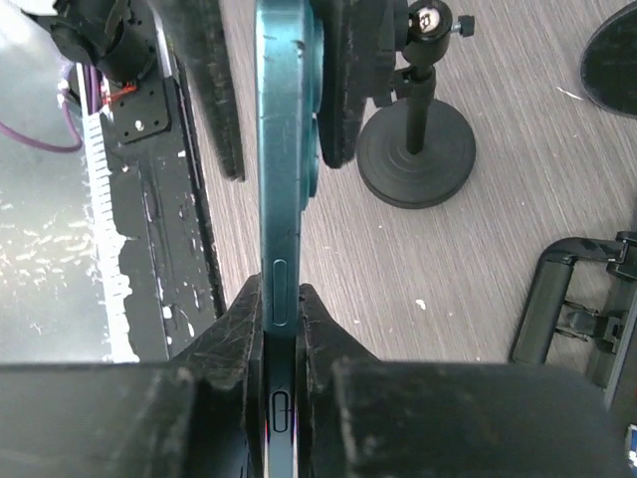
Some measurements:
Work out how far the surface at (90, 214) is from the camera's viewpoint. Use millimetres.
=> About 492 millimetres.
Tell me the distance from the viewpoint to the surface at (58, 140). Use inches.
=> About 20.5 inches.
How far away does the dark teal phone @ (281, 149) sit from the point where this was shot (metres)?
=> About 0.073 metres.
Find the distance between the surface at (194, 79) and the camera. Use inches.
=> About 3.4 inches.
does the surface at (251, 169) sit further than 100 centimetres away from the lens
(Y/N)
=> N.
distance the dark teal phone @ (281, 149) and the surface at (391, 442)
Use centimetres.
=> About 5.2 centimetres.
